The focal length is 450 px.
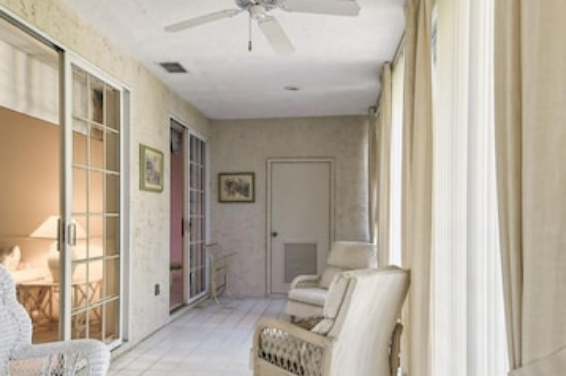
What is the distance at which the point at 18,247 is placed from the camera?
494 cm

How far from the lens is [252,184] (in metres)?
7.16

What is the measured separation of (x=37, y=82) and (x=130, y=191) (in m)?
1.32

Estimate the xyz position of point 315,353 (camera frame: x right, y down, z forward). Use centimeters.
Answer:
(19, 97, 261)

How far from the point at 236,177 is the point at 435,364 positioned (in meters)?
4.99

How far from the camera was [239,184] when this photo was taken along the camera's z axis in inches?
283

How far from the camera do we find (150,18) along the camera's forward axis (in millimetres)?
3492

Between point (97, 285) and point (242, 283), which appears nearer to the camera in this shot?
point (97, 285)

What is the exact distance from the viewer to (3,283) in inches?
88.1

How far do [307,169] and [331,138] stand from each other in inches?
24.3

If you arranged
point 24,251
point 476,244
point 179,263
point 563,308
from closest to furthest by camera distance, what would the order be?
point 563,308
point 476,244
point 24,251
point 179,263

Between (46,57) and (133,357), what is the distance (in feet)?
8.37

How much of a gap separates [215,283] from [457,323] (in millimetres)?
4999

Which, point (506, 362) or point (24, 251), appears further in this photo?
point (24, 251)

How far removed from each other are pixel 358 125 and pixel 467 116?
5023 mm

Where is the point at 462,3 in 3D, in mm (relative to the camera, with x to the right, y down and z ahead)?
(834, -852, 2097)

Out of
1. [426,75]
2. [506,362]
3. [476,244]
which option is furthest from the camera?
[426,75]

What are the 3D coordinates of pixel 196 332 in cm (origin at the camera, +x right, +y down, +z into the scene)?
(-93, 157, 482)

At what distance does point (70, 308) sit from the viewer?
3.30m

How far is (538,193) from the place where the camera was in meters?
1.13

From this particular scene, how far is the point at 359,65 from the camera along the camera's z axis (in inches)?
182

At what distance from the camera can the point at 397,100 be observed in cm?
424

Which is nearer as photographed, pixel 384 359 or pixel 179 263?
pixel 384 359
